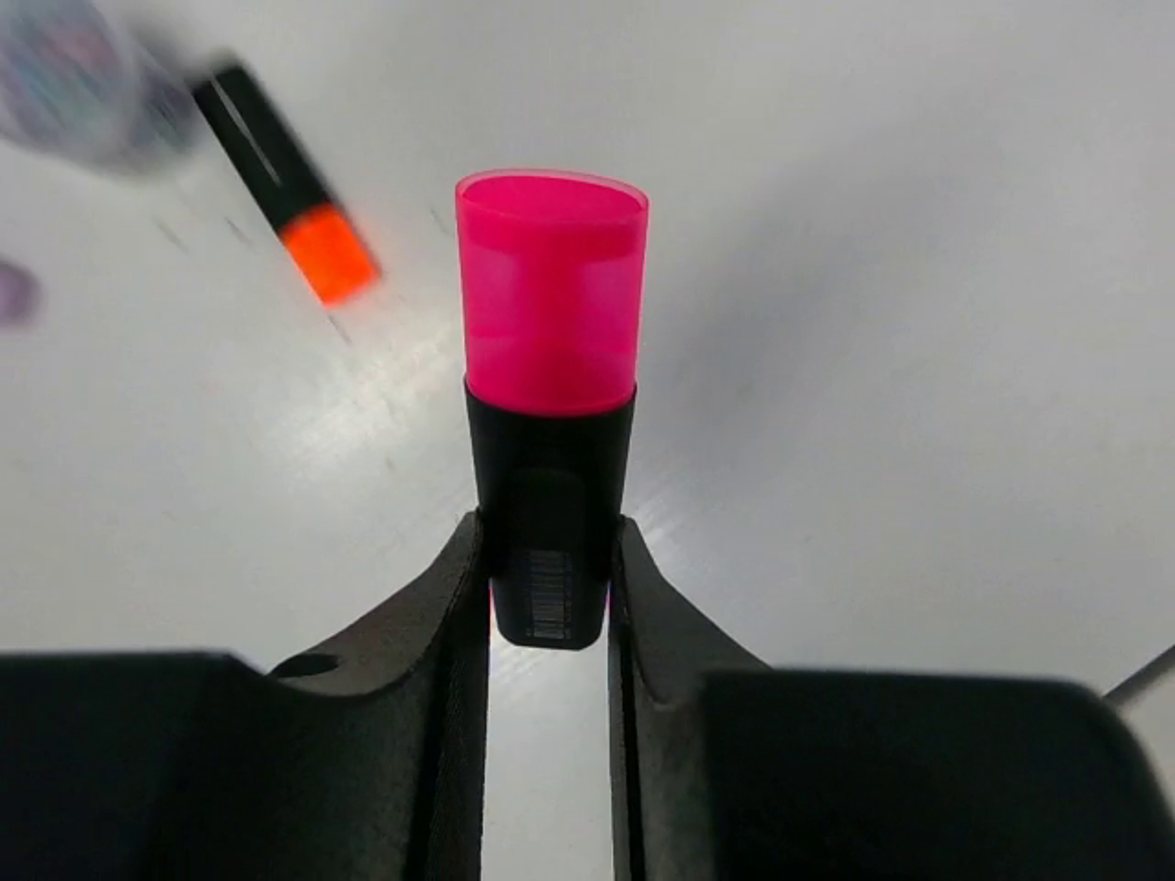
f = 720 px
Suppose the pink-ended highlighter at (553, 239) and the orange-ended highlighter at (290, 193) swapped spots. In the image, which side of the pink-ended highlighter at (553, 239) would the orange-ended highlighter at (290, 193) then be on: right or left? -> Right.
With only rightward moves allowed in the camera's view, which of the orange-ended highlighter at (290, 193) or the pink-ended highlighter at (553, 239) should be moved to close the gap between them? -> The orange-ended highlighter.
Would the orange-ended highlighter at (290, 193) need a longer hook than the pink-ended highlighter at (553, 239) to pull it in to the camera? -> Yes.
